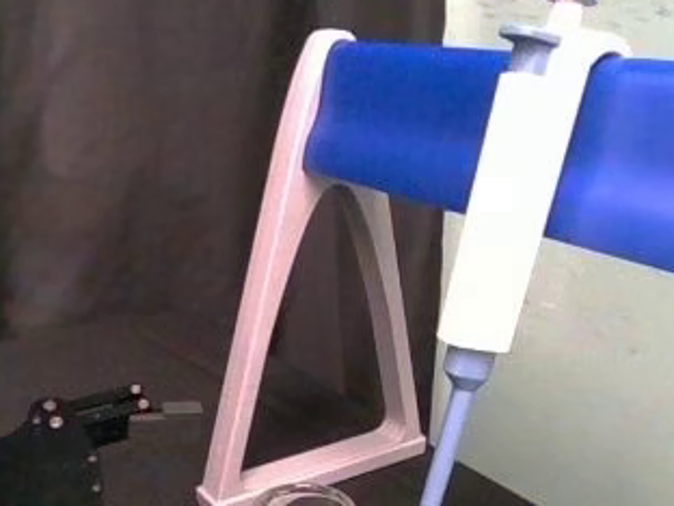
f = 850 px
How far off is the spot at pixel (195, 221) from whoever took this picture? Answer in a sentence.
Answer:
The camera sees the spot at pixel (195, 221) at a depth of 83.6 centimeters.
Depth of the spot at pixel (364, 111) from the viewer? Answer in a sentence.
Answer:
From the viewpoint of this photo, the spot at pixel (364, 111) is 43.3 centimeters away.
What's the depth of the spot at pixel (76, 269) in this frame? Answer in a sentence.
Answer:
The distance from the camera to the spot at pixel (76, 269) is 78.4 centimeters.
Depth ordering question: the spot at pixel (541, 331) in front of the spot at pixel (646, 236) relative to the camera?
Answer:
no
